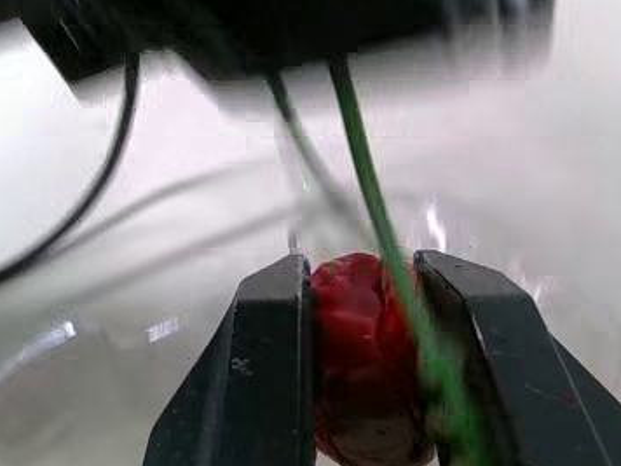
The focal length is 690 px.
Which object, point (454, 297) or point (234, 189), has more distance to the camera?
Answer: point (234, 189)
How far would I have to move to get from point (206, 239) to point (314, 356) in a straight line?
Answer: 20.1 centimeters
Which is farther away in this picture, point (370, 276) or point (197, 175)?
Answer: point (197, 175)
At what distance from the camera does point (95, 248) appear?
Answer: 28.6 centimeters
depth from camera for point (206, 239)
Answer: 27.9 centimeters
